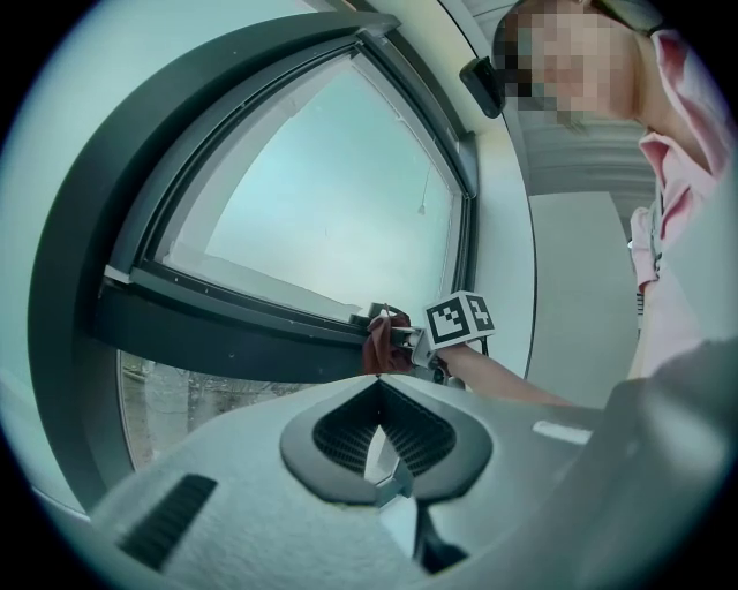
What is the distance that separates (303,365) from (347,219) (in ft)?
0.984

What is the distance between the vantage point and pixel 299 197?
28.5 cm

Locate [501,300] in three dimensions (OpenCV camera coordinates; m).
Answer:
(0.514, 0.033, 0.610)

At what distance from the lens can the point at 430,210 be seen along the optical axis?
622mm

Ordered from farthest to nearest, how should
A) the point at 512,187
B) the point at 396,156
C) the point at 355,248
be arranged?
the point at 512,187 → the point at 396,156 → the point at 355,248

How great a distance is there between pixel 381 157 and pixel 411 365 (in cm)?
53.2

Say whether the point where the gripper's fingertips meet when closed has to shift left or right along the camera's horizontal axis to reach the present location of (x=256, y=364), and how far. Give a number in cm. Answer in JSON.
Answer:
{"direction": "left", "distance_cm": 15.9}

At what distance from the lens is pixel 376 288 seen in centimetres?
43.4

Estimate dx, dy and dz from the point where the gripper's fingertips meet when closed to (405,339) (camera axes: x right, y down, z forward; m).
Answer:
(0.046, 0.026, 0.174)

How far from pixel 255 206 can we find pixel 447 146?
722 mm

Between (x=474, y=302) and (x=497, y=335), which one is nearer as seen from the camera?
(x=474, y=302)

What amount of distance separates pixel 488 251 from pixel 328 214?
712 millimetres

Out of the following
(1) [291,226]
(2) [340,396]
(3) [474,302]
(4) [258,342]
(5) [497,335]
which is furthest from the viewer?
(5) [497,335]

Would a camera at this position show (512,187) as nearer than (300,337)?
No

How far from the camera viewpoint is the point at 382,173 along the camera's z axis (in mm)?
430

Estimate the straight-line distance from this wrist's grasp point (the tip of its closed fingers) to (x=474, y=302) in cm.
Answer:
17.5

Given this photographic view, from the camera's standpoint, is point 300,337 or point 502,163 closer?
point 300,337

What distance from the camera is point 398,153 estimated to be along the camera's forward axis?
1.559 feet

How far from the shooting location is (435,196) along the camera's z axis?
65.0cm

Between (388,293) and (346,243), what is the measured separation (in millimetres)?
176

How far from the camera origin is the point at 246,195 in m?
0.222

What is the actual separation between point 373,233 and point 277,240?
228 mm

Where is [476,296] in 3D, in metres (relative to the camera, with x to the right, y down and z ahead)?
(0.149, 0.007, 0.230)

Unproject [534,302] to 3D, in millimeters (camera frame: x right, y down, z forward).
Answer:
(607, 40, 518)

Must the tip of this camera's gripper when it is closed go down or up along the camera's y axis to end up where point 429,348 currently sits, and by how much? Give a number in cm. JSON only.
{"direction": "down", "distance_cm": 2.6}

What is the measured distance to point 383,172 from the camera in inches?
17.05

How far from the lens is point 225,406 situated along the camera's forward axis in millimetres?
189
